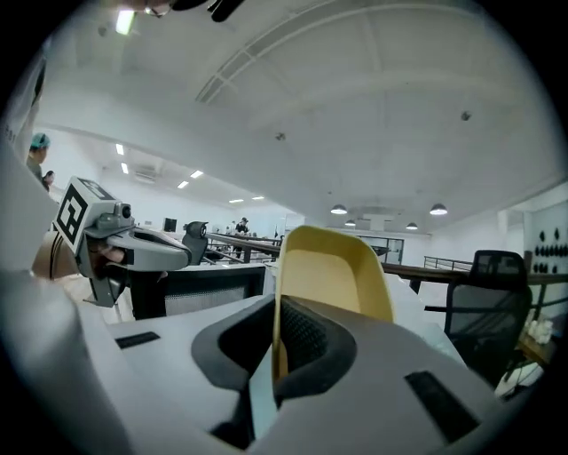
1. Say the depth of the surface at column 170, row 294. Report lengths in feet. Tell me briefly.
That's 0.7 feet.
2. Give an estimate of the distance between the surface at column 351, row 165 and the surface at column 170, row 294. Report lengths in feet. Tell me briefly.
They're about 13.1 feet apart.
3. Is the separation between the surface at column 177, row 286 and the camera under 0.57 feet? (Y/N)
N
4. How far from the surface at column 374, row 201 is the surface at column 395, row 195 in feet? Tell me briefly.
I get 2.7 feet.
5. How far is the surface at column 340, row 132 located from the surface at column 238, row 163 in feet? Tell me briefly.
7.3 feet
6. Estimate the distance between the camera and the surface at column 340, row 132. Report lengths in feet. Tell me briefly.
Close to 7.5 feet.
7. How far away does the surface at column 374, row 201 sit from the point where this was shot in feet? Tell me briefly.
I'd say 14.5 feet.
